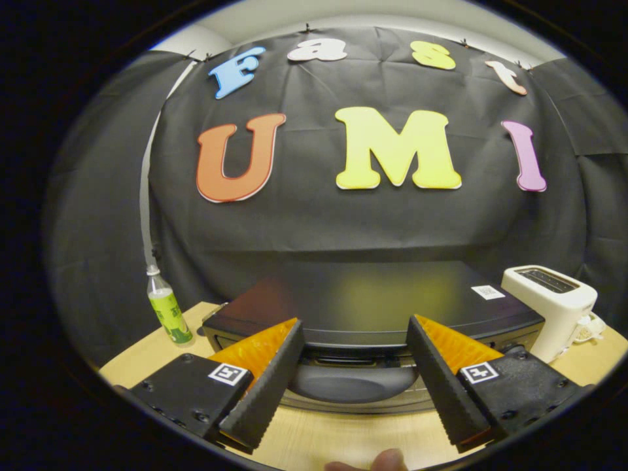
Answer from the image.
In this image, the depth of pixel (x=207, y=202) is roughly 57.3 cm.
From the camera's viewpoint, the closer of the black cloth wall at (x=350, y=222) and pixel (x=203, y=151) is the black cloth wall at (x=350, y=222).
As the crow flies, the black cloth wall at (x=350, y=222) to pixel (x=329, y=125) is 32.5 cm.
